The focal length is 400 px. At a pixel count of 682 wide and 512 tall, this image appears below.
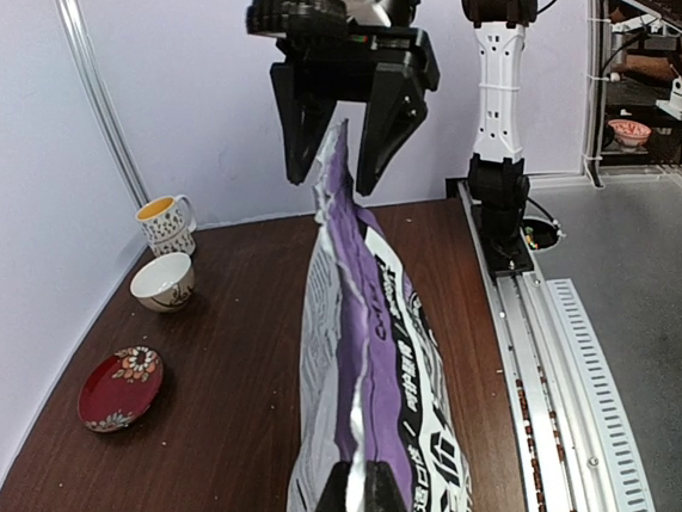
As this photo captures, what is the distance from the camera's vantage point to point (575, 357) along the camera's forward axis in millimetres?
412

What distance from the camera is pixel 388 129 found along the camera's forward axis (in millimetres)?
225

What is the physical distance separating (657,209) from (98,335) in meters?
1.077

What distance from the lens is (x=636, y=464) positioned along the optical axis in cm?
28.5

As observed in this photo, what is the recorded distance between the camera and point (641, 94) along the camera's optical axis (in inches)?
40.43

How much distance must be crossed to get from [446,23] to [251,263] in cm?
56.9

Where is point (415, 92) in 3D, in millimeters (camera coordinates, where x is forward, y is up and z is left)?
(226, 99, -44)

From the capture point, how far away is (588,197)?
67.3 cm

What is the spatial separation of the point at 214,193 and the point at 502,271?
2.107 ft

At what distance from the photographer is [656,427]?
0.308 meters

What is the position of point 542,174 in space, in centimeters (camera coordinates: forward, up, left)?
(76.0, 17.4, -42.2)

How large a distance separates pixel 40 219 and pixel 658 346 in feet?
3.266

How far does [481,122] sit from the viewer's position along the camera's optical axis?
511 millimetres

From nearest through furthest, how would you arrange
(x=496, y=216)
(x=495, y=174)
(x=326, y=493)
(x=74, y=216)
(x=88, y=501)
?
(x=326, y=493) → (x=88, y=501) → (x=495, y=174) → (x=496, y=216) → (x=74, y=216)

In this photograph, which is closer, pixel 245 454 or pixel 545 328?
pixel 245 454

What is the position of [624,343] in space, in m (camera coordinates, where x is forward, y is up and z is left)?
(0.405, -0.106, -0.352)

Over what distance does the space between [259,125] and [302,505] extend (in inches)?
29.28

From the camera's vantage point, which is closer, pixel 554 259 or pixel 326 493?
pixel 326 493

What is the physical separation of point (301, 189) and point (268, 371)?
45.7 centimetres

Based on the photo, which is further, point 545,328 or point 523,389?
point 545,328

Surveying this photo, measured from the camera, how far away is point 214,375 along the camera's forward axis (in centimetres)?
51.5

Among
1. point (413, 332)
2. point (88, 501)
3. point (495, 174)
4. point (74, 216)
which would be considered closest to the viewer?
point (413, 332)

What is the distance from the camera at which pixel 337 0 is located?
0.166m
